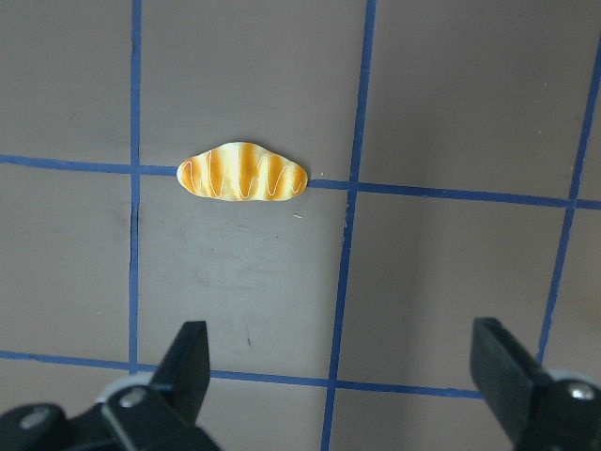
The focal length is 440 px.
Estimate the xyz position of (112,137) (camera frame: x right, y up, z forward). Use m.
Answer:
(-0.212, 0.093, 0.475)

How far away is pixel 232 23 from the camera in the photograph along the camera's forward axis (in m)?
0.450

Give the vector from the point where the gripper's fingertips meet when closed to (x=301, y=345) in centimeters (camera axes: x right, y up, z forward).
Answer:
(-1.9, -10.4, 35.9)

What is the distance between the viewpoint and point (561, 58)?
17.73 inches

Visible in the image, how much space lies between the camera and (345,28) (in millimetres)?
449

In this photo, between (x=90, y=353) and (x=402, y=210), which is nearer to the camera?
(x=402, y=210)

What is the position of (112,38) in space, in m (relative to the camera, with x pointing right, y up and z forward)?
(-0.204, 0.193, 0.455)

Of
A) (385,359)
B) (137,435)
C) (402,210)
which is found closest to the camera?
(137,435)

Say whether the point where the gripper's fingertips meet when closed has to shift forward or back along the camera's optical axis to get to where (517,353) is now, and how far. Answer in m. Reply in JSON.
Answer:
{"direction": "back", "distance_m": 0.040}

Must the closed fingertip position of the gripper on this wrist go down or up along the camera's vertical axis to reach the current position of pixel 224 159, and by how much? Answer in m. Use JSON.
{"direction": "up", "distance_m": 0.105}

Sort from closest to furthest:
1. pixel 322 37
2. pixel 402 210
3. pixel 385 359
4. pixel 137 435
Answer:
pixel 137 435 < pixel 322 37 < pixel 402 210 < pixel 385 359

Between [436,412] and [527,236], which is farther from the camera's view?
[436,412]

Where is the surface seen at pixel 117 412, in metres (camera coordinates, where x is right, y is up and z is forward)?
(-0.041, -0.040, 0.094)

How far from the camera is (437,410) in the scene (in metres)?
0.531

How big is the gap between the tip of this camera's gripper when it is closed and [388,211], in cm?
33.9

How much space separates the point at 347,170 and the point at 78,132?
0.967 feet

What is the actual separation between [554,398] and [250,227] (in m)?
0.412

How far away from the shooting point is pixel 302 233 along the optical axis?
0.492 metres

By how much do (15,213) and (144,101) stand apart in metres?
0.197

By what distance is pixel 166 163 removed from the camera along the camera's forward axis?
47.9 cm

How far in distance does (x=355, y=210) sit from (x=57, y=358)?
0.398m

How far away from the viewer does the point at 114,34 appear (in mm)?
454

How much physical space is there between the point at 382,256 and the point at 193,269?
0.706ft

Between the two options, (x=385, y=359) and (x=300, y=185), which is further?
(x=385, y=359)

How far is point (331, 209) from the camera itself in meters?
0.486

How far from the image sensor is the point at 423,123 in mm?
466

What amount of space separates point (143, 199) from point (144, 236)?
0.137 ft
